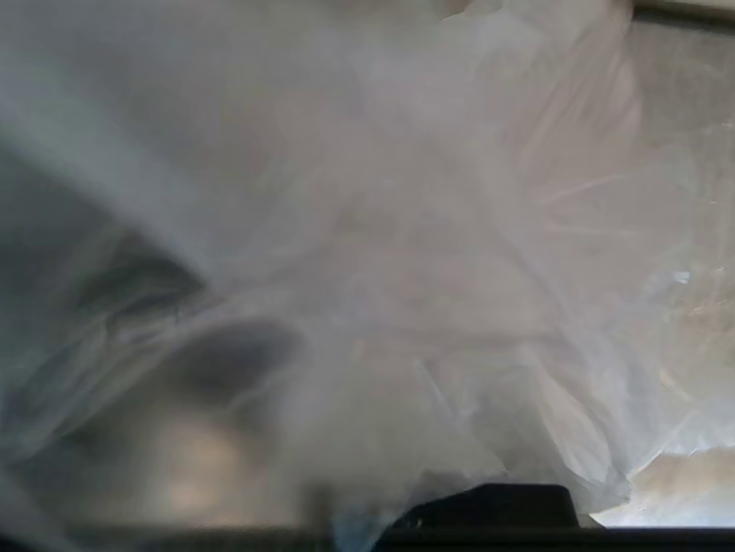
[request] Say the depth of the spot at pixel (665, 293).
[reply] Measured from the camera, the spot at pixel (665, 293) is 554 mm away.
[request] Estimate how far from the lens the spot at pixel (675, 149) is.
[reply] Looking through the camera, the spot at pixel (675, 149) is about 507 mm away.
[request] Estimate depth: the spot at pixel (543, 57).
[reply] The distance from the camera to the spot at pixel (543, 57) is 399 mm.
